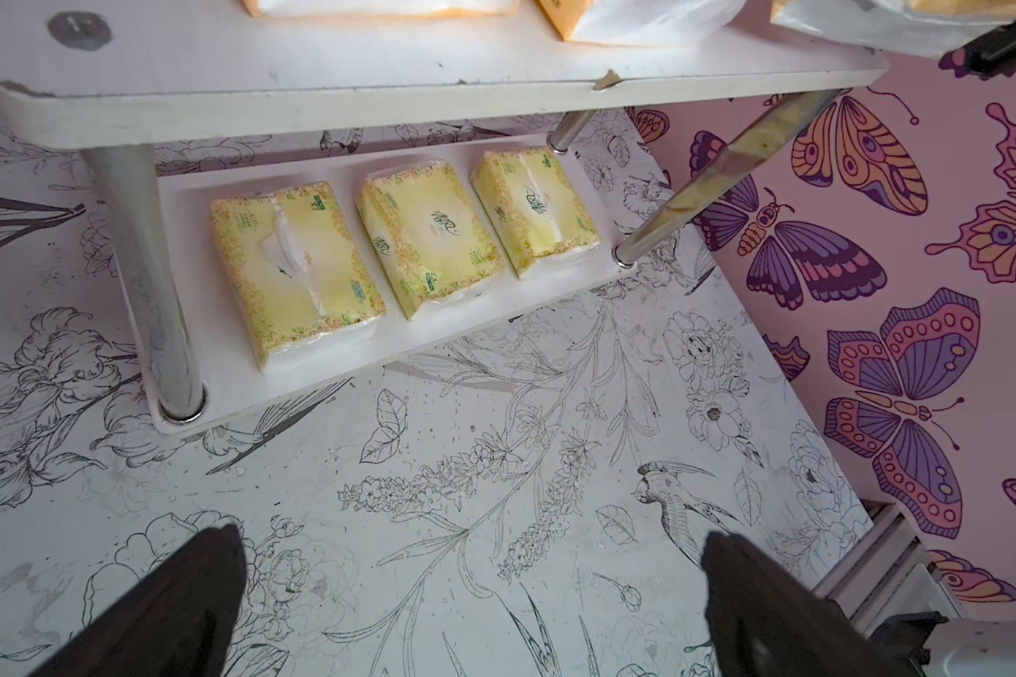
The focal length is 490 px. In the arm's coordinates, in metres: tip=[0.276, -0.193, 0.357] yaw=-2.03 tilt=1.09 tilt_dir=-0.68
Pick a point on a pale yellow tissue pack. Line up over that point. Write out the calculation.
Pale yellow tissue pack: at (305, 290)
Spot straight below the gripper: (297, 608)
Error right in the picture ≈ -0.039 m
Error up in the picture ≈ 0.179 m
Picture right, in the arm's axes = (cos(yaw), sin(yaw)) = (cos(-2.03), sin(-2.03)) = (-0.443, -0.896)
Picture up, in the arm's axes = (-sin(yaw), cos(yaw)) = (0.896, -0.443)
Move = error right × picture right + error up × picture up = -0.039 × (-0.443, -0.896) + 0.179 × (0.896, -0.443) = (0.178, -0.044) m
Goal = tip + move = (0.276, -0.193) + (0.178, -0.044) = (0.454, -0.237) m
Distance to move = √(0.178² + (-0.044)²) = 0.183 m
Lined up before moving (within 0.02 m)? 0.183 ≥ 0.02, so no
